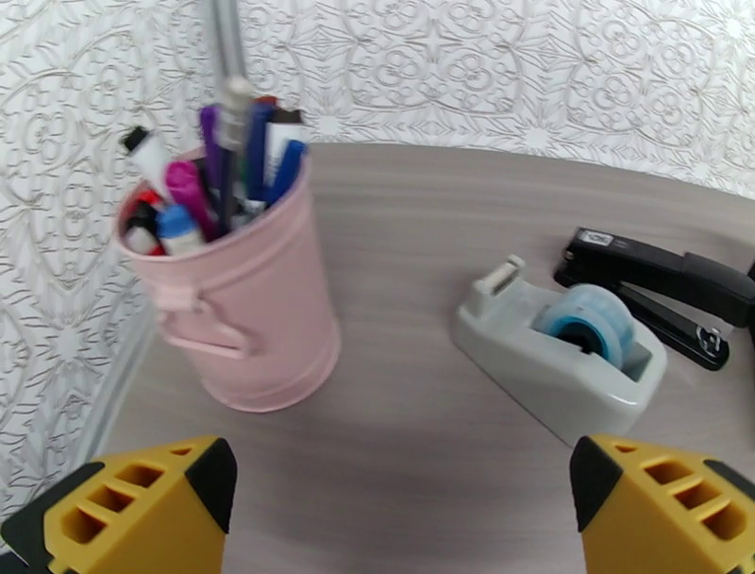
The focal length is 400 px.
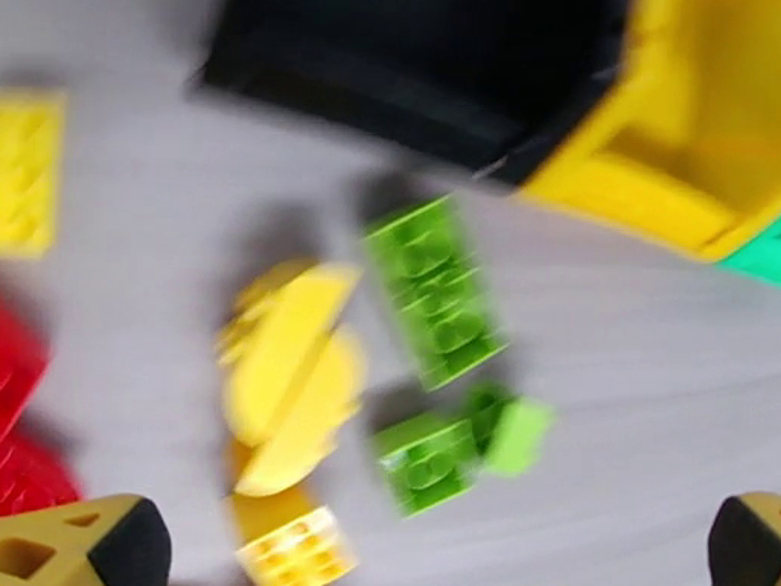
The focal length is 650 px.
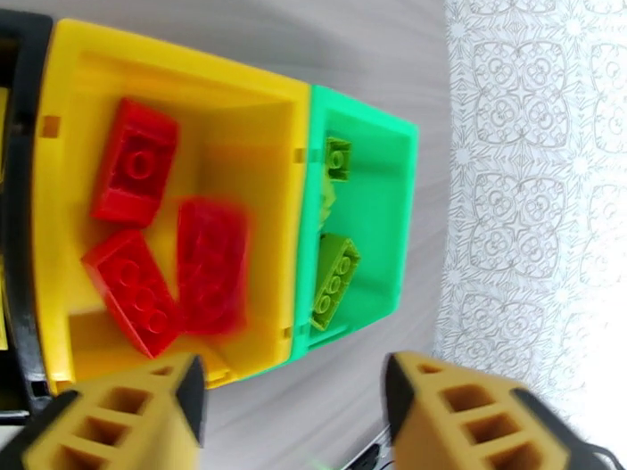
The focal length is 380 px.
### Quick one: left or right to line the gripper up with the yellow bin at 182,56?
Left

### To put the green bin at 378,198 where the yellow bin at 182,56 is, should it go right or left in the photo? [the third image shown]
Left

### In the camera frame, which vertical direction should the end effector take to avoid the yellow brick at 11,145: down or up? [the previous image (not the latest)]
Down

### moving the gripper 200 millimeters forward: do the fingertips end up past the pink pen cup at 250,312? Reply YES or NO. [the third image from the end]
YES

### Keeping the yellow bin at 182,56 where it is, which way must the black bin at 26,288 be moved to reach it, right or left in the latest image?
Right

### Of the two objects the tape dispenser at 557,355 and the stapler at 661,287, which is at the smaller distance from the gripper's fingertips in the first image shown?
The tape dispenser

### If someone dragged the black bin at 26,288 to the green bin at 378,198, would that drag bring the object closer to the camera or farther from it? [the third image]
Farther

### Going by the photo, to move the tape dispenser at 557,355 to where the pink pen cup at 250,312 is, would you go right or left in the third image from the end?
Left

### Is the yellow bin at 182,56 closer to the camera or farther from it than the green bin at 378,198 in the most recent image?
Closer

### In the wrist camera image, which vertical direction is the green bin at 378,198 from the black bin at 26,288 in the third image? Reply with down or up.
Up

